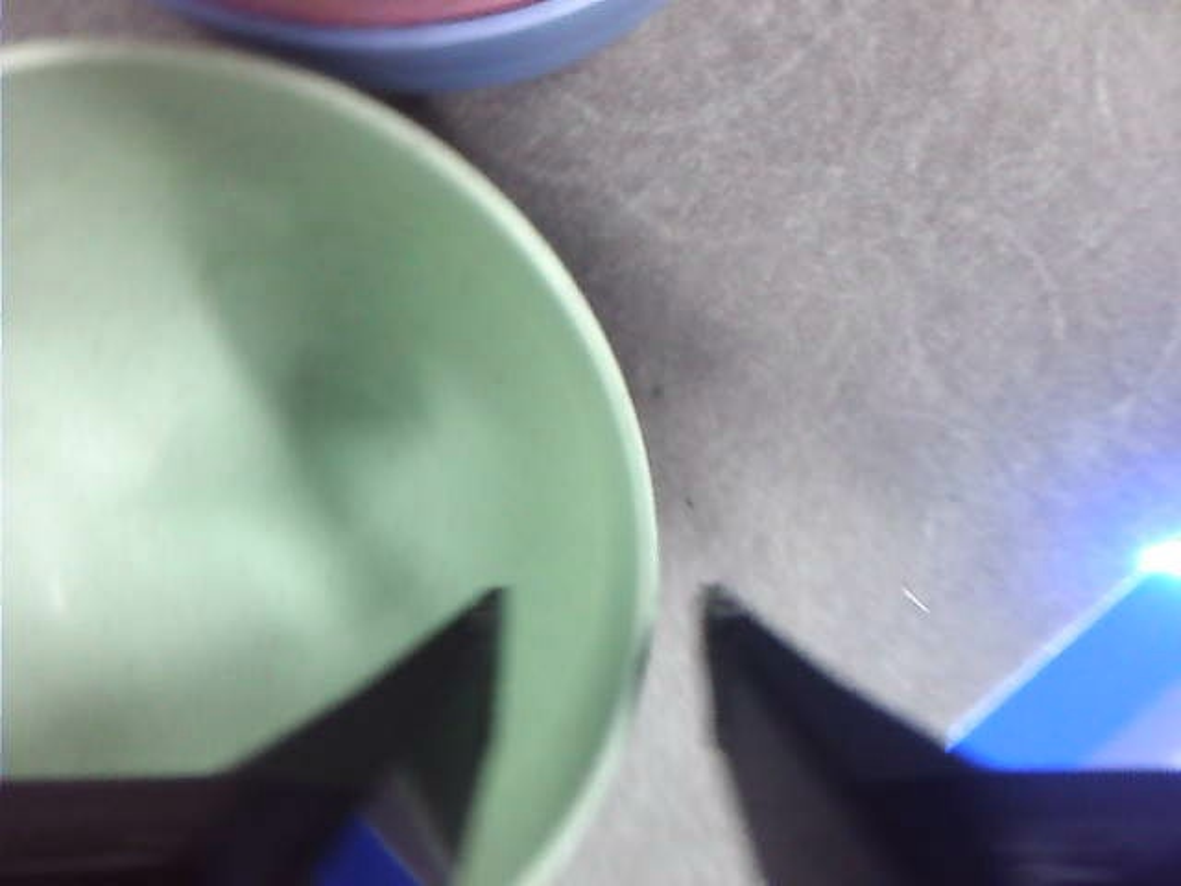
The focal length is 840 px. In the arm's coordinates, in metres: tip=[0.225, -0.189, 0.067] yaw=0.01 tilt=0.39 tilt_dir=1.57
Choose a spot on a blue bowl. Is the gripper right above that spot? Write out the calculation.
Blue bowl: at (539, 37)
Where the gripper would land: (604, 613)
Offset right in the image: about -0.009 m
Offset up in the image: about 0.090 m
Image right, in the arm's axes = (cos(yaw), sin(yaw)) = (cos(0.01), sin(0.01)) = (1.000, 0.010)
Image up, in the arm's axes = (-sin(yaw), cos(yaw)) = (-0.010, 1.000)
Move = offset right * image right + offset up * image up = -0.009 * (1.000, 0.010) + 0.090 * (-0.010, 1.000) = (-0.010, 0.090) m
Target = tip + move = (0.225, -0.189) + (-0.010, 0.090) = (0.215, -0.099) m
Length of the move = sqrt((-0.010)^2 + 0.090^2) = 0.091 m
Lined up (within 0.02 m)? 0.091 >= 0.02, so no
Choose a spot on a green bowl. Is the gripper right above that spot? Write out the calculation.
Green bowl: at (318, 405)
Where the gripper would land: (604, 613)
Offset right in the image: about -0.062 m
Offset up in the image: about 0.039 m
Image right, in the arm's axes = (cos(yaw), sin(yaw)) = (cos(0.01), sin(0.01)) = (1.000, 0.010)
Image up, in the arm's axes = (-sin(yaw), cos(yaw)) = (-0.010, 1.000)
Move = offset right * image right + offset up * image up = -0.062 * (1.000, 0.010) + 0.039 * (-0.010, 1.000) = (-0.062, 0.038) m
Target = tip + move = (0.225, -0.189) + (-0.062, 0.038) = (0.163, -0.151) m
Length of the move = sqrt((-0.062)^2 + 0.038^2) = 0.073 m
Lined up (within 0.02 m)? 0.073 >= 0.02, so no
